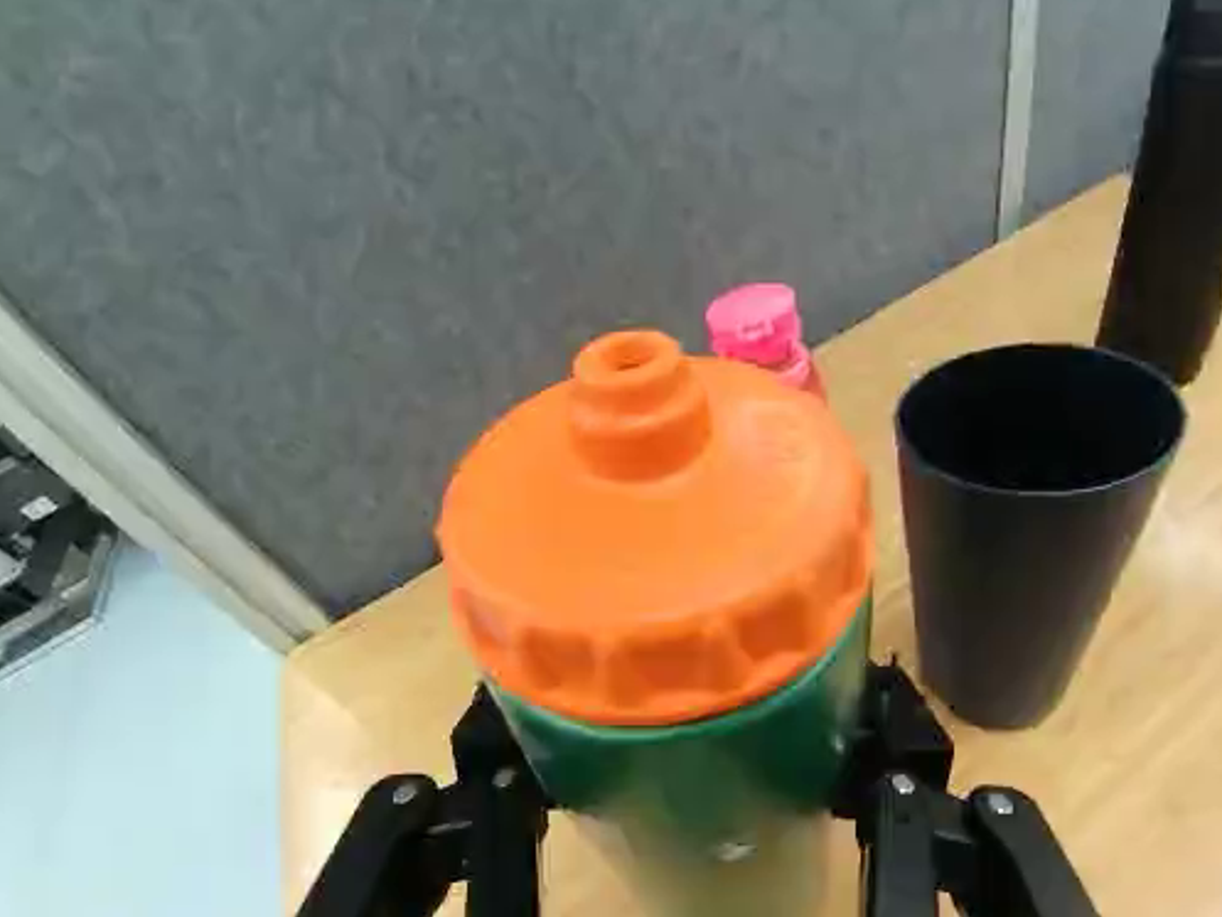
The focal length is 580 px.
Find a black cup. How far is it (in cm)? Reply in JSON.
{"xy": [1033, 534], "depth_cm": 18.6}
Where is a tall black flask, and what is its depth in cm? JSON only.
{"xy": [1193, 190], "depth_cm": 34.6}
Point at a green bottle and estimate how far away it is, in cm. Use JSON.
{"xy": [714, 765], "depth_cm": 8.5}
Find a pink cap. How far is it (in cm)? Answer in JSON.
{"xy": [756, 323], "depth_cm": 29.9}
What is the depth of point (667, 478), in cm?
8.1
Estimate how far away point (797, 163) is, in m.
0.523
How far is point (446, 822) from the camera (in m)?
0.117
